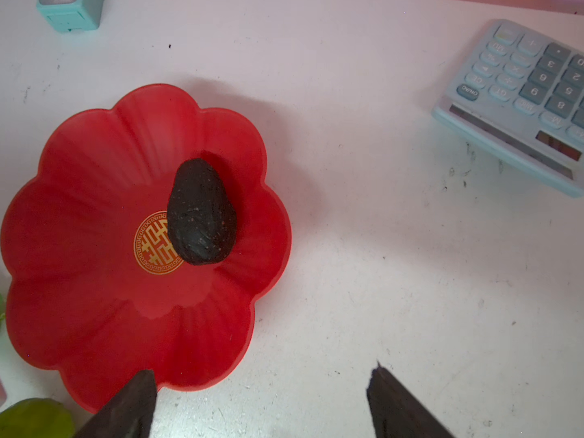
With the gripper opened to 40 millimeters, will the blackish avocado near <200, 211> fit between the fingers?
no

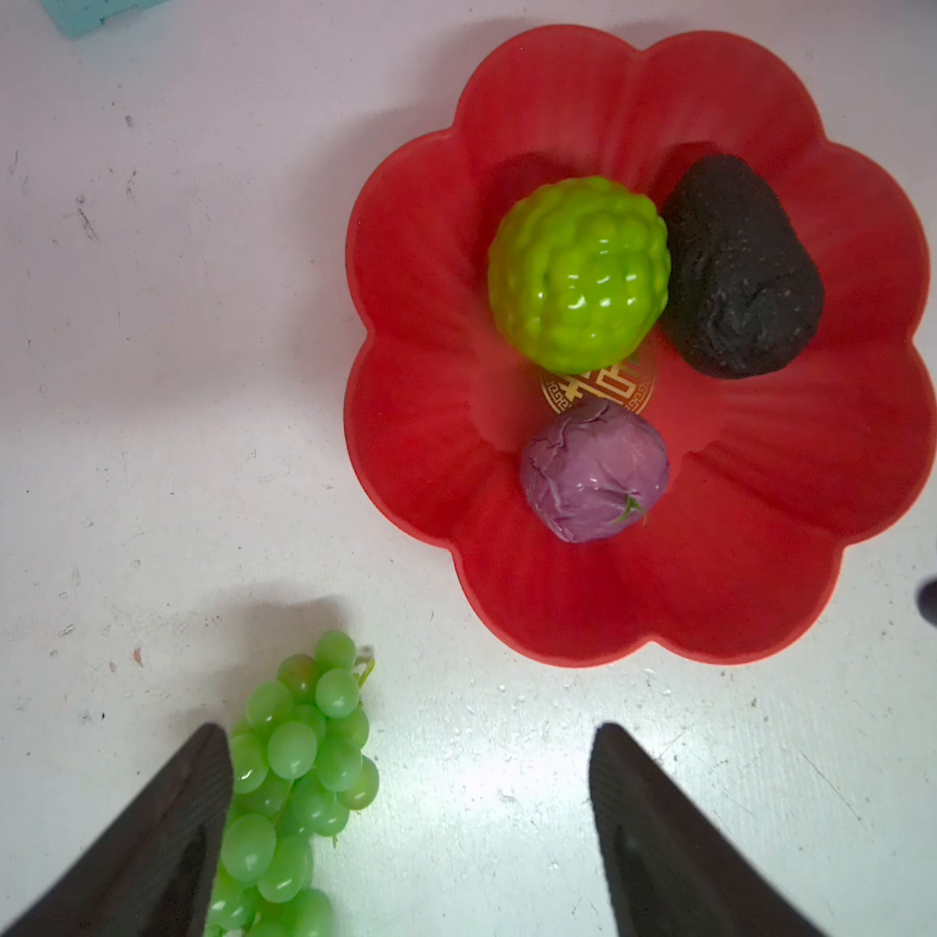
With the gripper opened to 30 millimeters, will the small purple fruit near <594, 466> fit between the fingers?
no

